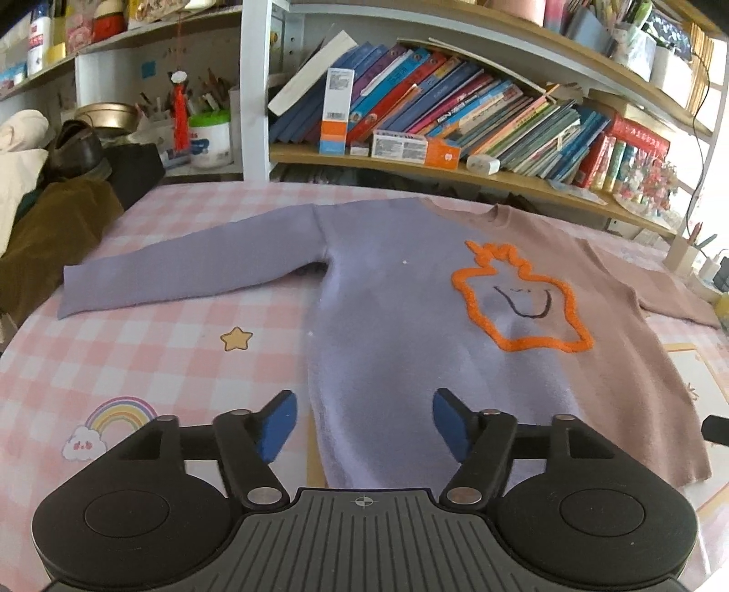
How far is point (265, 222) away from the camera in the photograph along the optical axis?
367 millimetres

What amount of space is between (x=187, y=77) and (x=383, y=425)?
2.575ft

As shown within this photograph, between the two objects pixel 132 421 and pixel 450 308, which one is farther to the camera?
pixel 450 308

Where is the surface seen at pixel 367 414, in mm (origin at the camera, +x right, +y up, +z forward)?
(1, -60, 200)

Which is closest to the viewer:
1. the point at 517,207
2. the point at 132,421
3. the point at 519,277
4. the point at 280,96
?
the point at 132,421

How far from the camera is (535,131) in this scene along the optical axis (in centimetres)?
50.5

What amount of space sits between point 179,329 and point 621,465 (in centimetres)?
28.6

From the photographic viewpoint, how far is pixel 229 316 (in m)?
0.266

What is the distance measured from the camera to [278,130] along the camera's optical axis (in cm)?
51.2

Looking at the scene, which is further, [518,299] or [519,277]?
[519,277]

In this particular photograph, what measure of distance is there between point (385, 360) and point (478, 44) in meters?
0.707

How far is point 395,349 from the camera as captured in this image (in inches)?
9.53

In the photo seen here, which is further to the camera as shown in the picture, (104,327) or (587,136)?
(587,136)

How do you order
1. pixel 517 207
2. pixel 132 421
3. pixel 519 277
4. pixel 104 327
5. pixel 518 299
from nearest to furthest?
pixel 132 421, pixel 104 327, pixel 518 299, pixel 519 277, pixel 517 207

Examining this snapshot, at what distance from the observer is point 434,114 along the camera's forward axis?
49.5cm

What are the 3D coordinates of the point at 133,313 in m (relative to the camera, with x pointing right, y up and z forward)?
(-0.208, 0.001, 0.254)

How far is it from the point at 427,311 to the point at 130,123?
2.057 ft

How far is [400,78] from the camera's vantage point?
1.497ft

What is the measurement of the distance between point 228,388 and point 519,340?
0.229 m

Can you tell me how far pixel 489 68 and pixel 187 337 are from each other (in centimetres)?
58.3

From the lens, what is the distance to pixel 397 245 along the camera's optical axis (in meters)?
0.350

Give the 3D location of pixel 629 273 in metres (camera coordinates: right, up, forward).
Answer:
(0.405, 0.063, 0.404)

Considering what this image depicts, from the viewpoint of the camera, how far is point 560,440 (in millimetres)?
75
